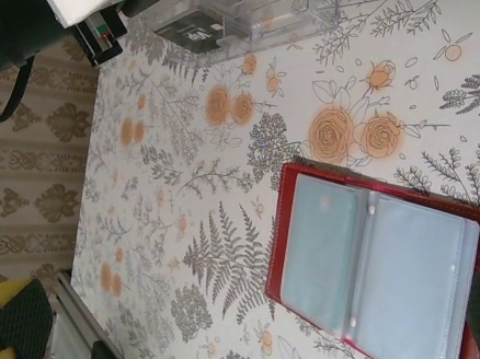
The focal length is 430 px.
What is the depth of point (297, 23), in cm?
33.9
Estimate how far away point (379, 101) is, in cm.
27.2
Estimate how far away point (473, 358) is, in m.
0.208
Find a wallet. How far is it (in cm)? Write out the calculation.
Location: (375, 258)
Endpoints: (367, 354), (401, 188)
Apparent size = sqrt((401 - 367)**2 + (354 - 188)**2) = 169 px
Physical size ~ 10.1 cm
Distance = focal length * physical size / apparent size = 430 * 10.1 / 169 = 25.7 cm
